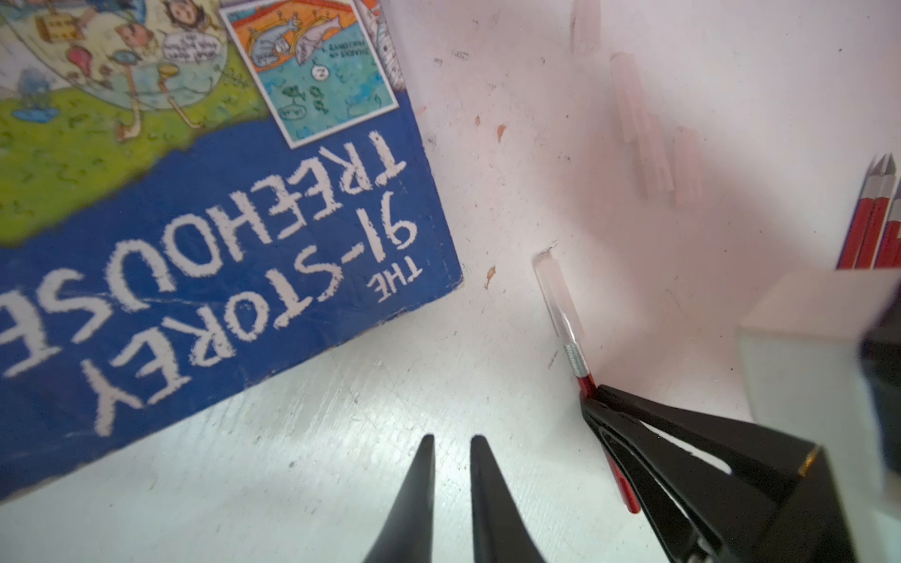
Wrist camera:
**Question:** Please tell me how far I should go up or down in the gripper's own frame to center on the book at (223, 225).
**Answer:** 0.060m up.

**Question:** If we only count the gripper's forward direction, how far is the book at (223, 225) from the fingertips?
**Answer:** Around 0.022m.

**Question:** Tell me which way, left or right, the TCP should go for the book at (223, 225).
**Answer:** Left.

